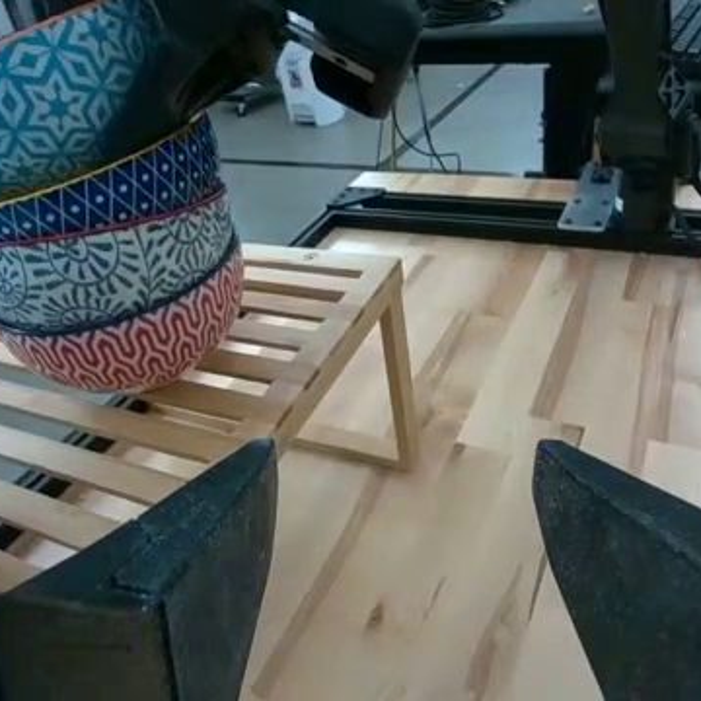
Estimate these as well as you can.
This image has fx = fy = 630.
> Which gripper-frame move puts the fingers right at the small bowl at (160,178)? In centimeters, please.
8.2 cm to the left, 3.8 cm up, 15.1 cm forward.
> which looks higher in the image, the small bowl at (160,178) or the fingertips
The small bowl at (160,178).
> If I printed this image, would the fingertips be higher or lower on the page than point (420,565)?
Higher.
